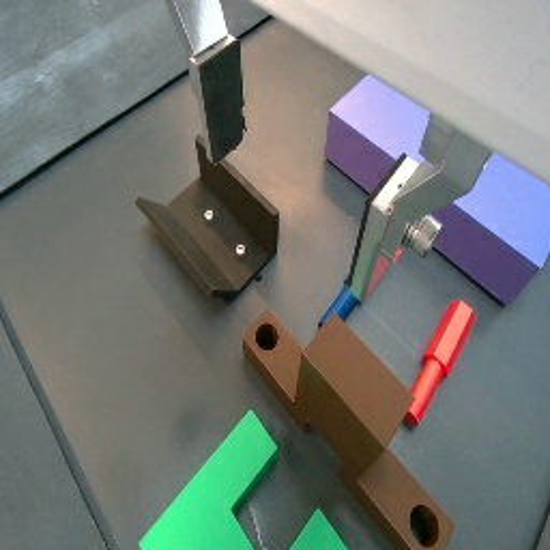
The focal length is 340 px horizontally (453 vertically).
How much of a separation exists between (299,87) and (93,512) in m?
0.45

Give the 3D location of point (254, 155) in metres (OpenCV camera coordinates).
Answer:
(-0.018, -0.112, 0.420)

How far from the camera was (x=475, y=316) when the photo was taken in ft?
1.06

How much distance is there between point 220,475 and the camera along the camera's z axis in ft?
0.78

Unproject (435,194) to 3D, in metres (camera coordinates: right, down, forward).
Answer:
(0.048, -0.017, 0.096)

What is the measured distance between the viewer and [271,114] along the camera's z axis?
17.86 inches

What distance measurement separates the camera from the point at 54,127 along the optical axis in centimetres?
40.8

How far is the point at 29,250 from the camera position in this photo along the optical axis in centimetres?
35.9

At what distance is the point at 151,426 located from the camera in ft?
0.92

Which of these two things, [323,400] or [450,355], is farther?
[450,355]

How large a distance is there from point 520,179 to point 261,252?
0.26 m

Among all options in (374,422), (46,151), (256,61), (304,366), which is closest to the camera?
(374,422)

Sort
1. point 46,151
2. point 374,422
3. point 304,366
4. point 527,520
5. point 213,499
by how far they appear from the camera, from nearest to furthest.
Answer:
point 374,422
point 304,366
point 213,499
point 527,520
point 46,151

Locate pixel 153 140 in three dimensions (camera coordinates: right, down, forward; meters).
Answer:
(-0.149, -0.130, 0.432)

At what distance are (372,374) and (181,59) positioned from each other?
0.44 meters

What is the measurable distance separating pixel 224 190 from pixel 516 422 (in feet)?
1.04

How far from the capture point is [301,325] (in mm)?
320

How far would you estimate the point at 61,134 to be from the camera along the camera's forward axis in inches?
16.19

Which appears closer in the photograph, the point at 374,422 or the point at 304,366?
the point at 374,422

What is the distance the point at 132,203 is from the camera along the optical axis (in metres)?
0.39

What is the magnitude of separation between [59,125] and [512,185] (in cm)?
50.9

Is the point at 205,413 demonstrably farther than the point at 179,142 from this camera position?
No

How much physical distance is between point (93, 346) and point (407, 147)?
344 millimetres
